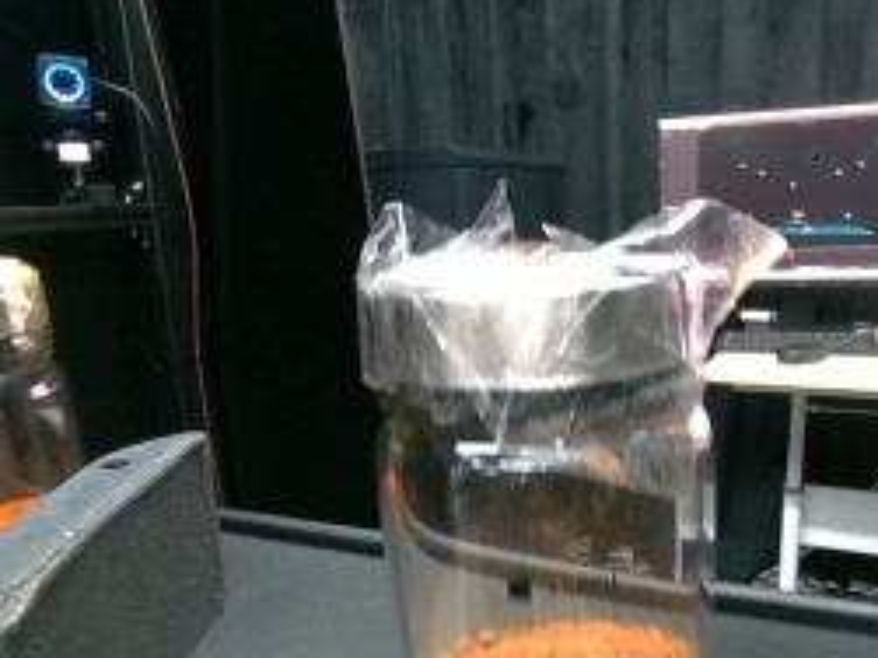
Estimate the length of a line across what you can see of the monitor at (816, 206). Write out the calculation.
Actual size ~ 37.8 cm
Opposite edges: (816, 106), (816, 281)
Apparent size = 281 - 106 = 175 px
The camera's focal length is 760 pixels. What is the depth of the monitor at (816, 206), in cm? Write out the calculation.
Depth = focal length * actual size / apparent size = 760 * 37.8 / 175 = 164.2 cm
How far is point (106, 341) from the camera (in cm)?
133.9
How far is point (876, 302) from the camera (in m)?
1.769
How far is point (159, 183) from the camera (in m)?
1.308
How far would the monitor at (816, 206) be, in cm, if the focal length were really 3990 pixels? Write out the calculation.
Depth = focal length * actual size / apparent size = 3990 * 37.8 / 175 = 861.8 cm
